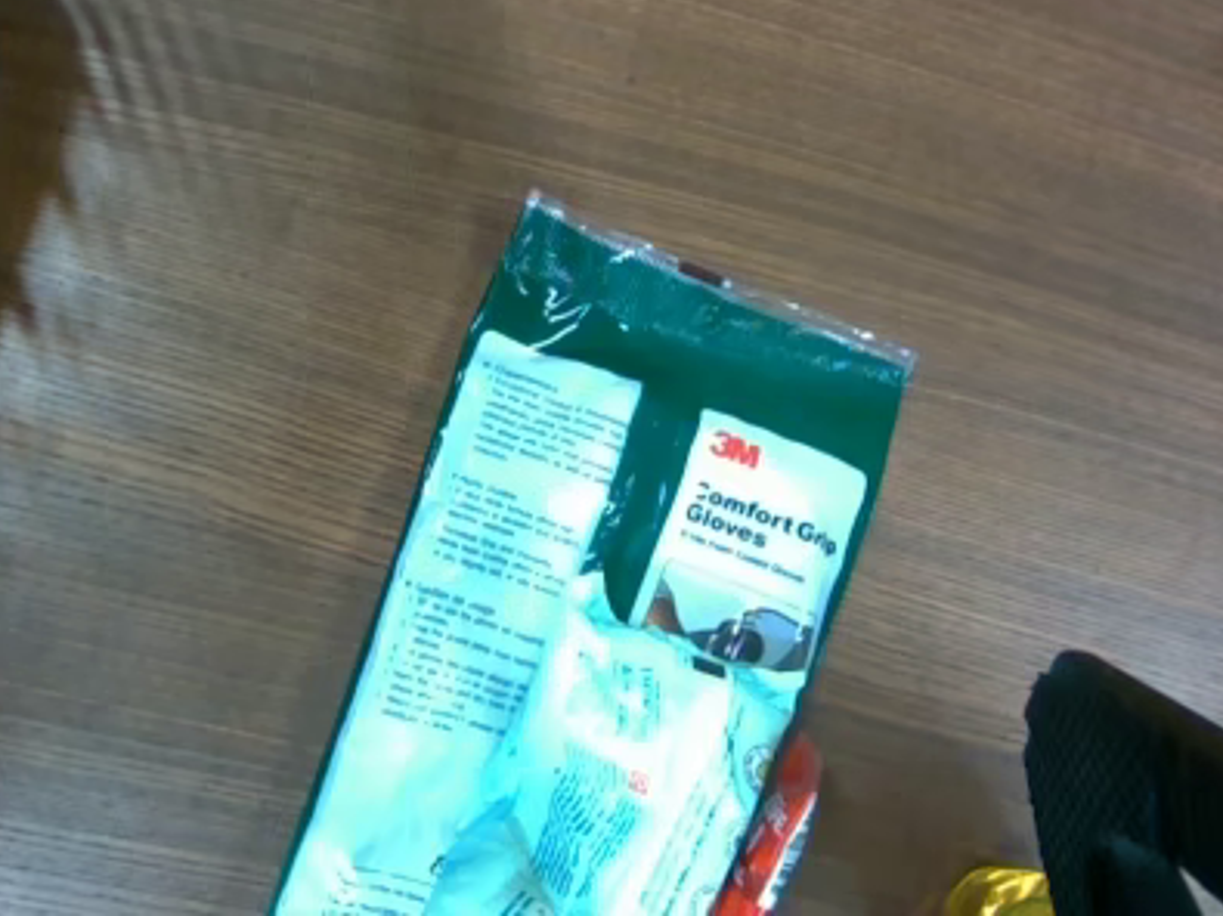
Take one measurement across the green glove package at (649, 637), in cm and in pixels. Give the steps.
True size ~ 12.5 cm
Opposite edges: (397, 551), (799, 689)
Apparent size = sqrt((799 - 397)**2 + (689 - 551)**2) = 425 px
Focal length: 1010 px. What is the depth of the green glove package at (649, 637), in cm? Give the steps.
Distance = focal length * true size / apparent size = 1010 * 12.5 / 425 = 29.7 cm
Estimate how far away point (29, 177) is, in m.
0.30
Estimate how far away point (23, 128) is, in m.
0.30
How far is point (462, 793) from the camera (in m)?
0.28
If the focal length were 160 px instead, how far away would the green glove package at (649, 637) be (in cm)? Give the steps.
Distance = focal length * true size / apparent size = 160 * 12.5 / 425 = 4.7 cm
